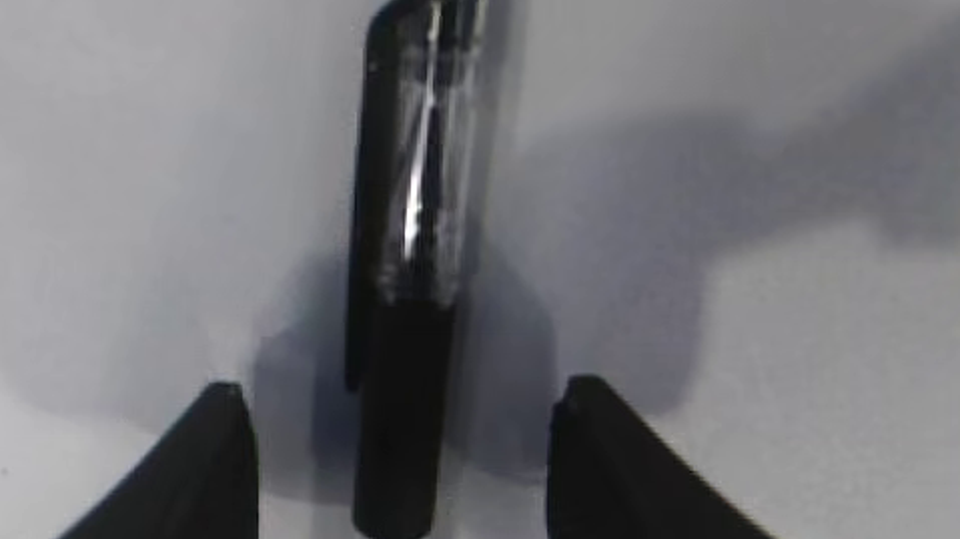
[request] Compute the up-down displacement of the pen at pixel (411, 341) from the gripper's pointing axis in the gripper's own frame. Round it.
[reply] Just 1 cm up.
